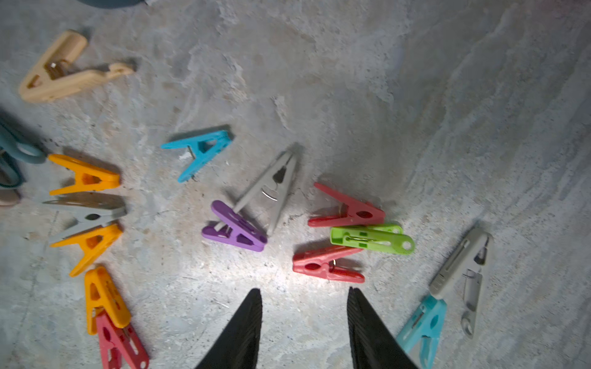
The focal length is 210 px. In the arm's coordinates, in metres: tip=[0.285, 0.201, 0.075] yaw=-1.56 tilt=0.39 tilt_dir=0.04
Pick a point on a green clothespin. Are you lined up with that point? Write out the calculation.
Green clothespin: at (371, 239)
Spot straight below the gripper: (300, 243)
Gap right in the picture ~ 0.050 m
Gap up in the picture ~ 0.010 m
Picture right, in the arm's axes = (cos(yaw), sin(yaw)) = (cos(-1.56), sin(-1.56)) = (0.011, -1.000)
Picture up, in the arm's axes = (-sin(yaw), cos(yaw)) = (1.000, 0.011)
Move = gap right * picture right + gap up * picture up = 0.050 * (0.011, -1.000) + 0.010 * (1.000, 0.011) = (0.011, -0.050) m
Goal = tip + move = (0.285, 0.201) + (0.011, -0.050) = (0.296, 0.151) m
Distance to move = sqrt(0.011**2 + (-0.050)**2) = 0.051 m
Lined up (within 0.02 m)? 0.051 >= 0.02, so no
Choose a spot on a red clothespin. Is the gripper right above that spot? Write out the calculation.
Red clothespin: at (326, 265)
Spot straight below the gripper: (300, 243)
Gap right in the picture ~ 0.020 m
Gap up in the picture ~ -0.011 m
Picture right, in the arm's axes = (cos(yaw), sin(yaw)) = (cos(-1.56), sin(-1.56)) = (0.011, -1.000)
Picture up, in the arm's axes = (-sin(yaw), cos(yaw)) = (1.000, 0.011)
Move = gap right * picture right + gap up * picture up = 0.020 * (0.011, -1.000) + (-0.011) * (1.000, 0.011) = (-0.011, -0.020) m
Goal = tip + move = (0.285, 0.201) + (-0.011, -0.020) = (0.274, 0.181) m
Distance to move = sqrt((-0.011)**2 + (-0.020)**2) = 0.023 m
Lined up (within 0.02 m)? 0.023 >= 0.02, so no
